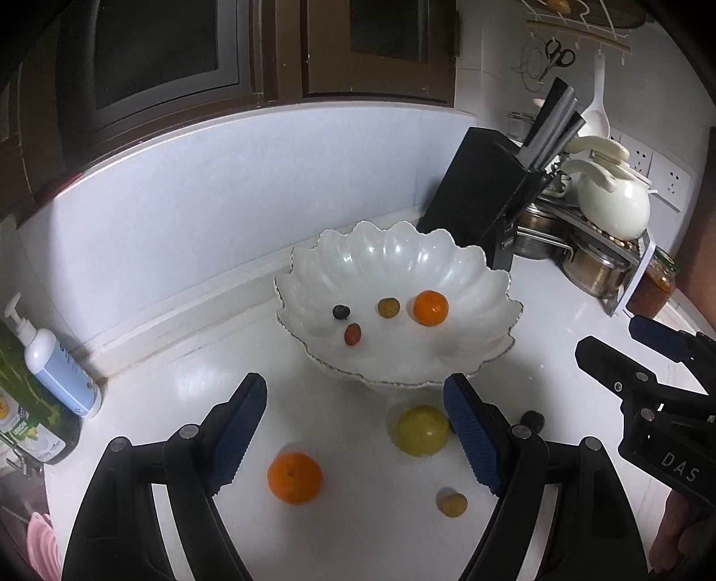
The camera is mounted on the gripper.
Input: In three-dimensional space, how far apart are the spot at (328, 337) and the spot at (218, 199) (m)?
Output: The Euclidean distance from the spot at (328, 337) to the spot at (218, 199) measures 0.207 m.
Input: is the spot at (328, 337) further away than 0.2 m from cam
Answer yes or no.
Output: yes
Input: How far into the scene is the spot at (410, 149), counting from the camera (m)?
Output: The spot at (410, 149) lies at roughly 0.401 m from the camera.
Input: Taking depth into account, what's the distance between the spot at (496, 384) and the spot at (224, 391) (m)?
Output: Measured in 3D, the distance from the spot at (496, 384) to the spot at (224, 391) is 0.309 m.
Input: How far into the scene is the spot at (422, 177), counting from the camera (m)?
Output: The distance from the camera to the spot at (422, 177) comes out to 0.456 m.
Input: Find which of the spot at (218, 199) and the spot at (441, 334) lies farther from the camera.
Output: Between the spot at (218, 199) and the spot at (441, 334), the object deeper in the scene is the spot at (441, 334).
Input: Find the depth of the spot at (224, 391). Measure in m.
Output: Looking through the camera, the spot at (224, 391) is about 0.273 m away.
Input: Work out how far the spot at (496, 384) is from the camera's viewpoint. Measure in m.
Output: The depth at the spot at (496, 384) is 0.277 m.
